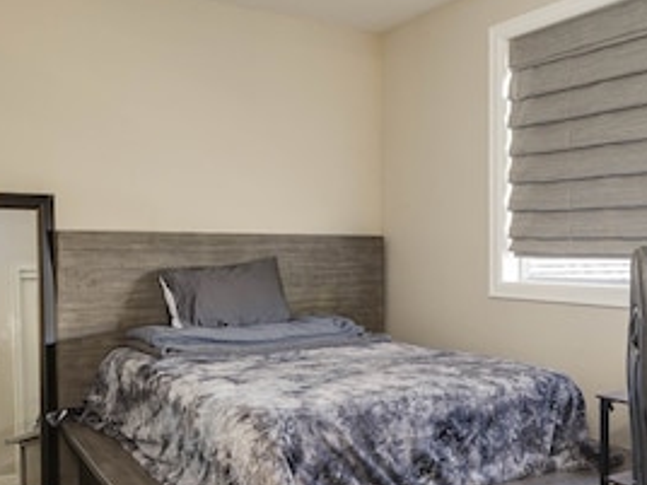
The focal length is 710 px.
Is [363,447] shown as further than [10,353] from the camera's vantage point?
No

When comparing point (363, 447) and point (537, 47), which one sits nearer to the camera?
point (363, 447)

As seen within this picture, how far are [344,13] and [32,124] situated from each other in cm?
196

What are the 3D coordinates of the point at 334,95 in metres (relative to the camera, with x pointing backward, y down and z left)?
(-4.75, -0.99, -0.09)

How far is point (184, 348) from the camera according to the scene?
11.5 feet

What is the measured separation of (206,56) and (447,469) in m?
2.84

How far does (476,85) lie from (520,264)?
3.51 feet

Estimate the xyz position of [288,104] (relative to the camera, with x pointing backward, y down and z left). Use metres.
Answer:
(-4.59, -0.89, 0.21)

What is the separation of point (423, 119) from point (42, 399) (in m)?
2.69

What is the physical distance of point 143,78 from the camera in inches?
164

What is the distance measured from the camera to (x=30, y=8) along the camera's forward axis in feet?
12.7

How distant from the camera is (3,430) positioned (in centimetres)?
373

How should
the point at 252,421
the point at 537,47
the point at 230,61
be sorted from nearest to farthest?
the point at 252,421 < the point at 537,47 < the point at 230,61

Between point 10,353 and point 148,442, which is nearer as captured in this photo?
point 148,442

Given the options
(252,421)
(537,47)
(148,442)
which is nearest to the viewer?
(252,421)

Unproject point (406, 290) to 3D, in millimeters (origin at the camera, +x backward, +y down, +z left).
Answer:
(-4663, 311, -563)

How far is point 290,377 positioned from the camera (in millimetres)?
2983

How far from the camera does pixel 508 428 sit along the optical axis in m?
2.75

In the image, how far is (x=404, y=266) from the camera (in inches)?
185

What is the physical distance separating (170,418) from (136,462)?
13.7 inches

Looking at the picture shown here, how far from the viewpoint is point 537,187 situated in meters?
3.71

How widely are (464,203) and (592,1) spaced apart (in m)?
1.36

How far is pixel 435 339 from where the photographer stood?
4.40m
